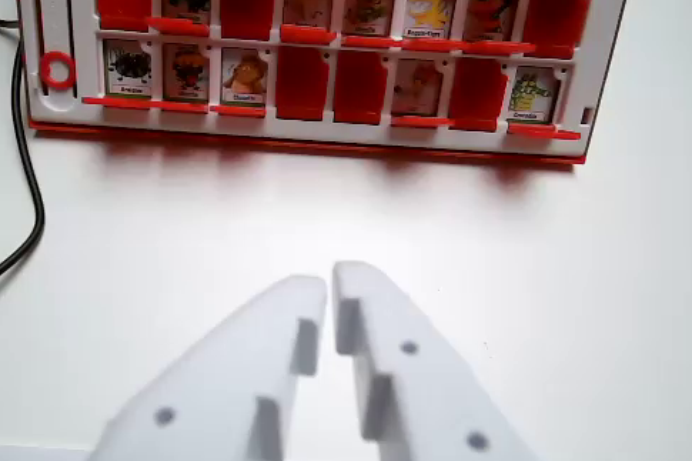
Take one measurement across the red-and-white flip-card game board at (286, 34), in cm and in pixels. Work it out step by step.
Physical span ~ 30.8 cm
Opposite edges: (22, 34), (617, 34)
Apparent span = 617 - 22 = 595 px
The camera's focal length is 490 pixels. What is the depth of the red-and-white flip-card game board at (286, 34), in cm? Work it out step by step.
Distance = focal length * physical span / apparent span = 490 * 30.8 / 595 = 25.4 cm
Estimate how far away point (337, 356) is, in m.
0.229
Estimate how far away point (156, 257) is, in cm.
25.0
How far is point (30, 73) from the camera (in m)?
0.265
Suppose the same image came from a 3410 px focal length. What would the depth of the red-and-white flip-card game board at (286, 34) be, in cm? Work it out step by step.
Distance = focal length * physical span / apparent span = 3410 * 30.8 / 595 = 176.5 cm
